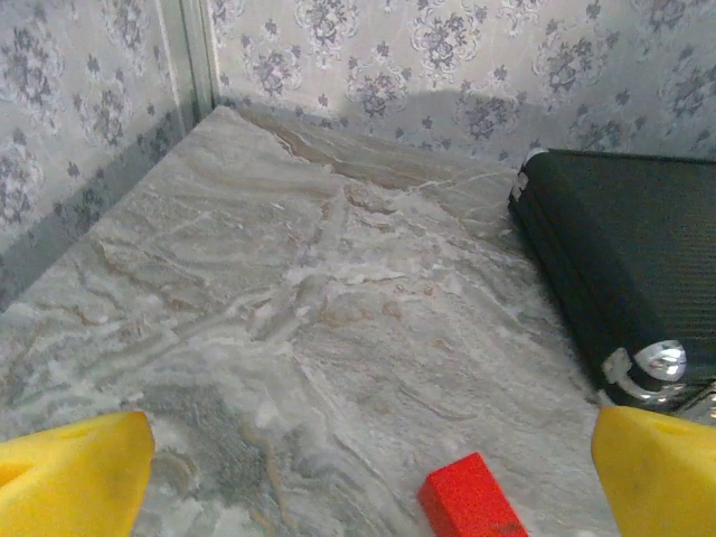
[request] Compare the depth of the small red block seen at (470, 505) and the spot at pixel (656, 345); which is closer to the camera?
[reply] The small red block seen at (470, 505) is in front.
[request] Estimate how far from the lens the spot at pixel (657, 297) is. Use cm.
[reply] Around 24.8 cm.
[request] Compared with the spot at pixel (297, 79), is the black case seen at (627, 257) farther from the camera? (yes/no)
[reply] no
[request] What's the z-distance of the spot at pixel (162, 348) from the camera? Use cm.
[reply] Roughly 26.8 cm from the viewpoint.
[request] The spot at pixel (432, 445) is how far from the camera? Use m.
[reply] Roughly 0.243 m.
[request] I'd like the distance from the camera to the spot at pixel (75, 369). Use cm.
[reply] Around 25.3 cm.
